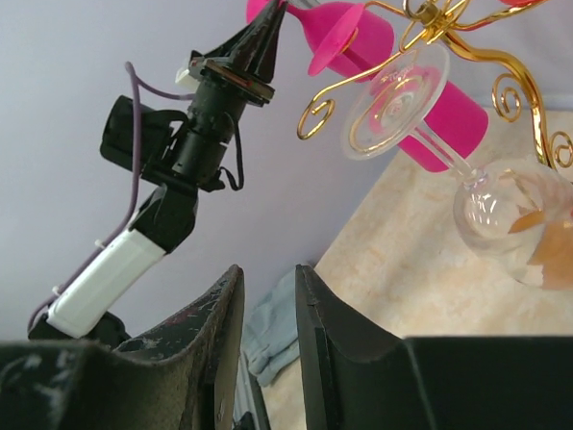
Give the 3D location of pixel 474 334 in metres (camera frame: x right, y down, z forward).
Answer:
(0.234, 0.148, 0.467)

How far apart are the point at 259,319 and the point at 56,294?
468 mm

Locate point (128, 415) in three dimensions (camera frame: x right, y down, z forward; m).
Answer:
(-0.017, 0.022, 0.040)

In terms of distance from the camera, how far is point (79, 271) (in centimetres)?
46.4

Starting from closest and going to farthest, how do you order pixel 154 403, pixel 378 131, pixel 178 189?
pixel 154 403, pixel 378 131, pixel 178 189

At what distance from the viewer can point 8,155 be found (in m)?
0.70

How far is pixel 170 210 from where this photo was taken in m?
0.42

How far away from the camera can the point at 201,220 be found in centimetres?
84.4

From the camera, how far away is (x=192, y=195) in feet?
1.41

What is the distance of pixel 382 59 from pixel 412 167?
42.6cm

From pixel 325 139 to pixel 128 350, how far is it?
0.81 m

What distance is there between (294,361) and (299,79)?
577 millimetres

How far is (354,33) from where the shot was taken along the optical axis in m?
0.32

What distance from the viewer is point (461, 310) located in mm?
499

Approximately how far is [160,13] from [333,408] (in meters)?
0.79

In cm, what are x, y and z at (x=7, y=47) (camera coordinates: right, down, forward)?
(-49.4, -29.6, 65.5)

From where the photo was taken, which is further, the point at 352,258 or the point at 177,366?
the point at 352,258

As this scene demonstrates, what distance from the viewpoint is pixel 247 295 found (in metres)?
0.94

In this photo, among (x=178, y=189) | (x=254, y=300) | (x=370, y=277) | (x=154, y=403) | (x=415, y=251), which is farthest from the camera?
(x=254, y=300)

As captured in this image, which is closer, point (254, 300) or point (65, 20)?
point (65, 20)

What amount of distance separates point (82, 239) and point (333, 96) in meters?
0.62

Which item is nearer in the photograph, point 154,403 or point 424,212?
point 154,403

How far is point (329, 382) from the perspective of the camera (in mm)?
65
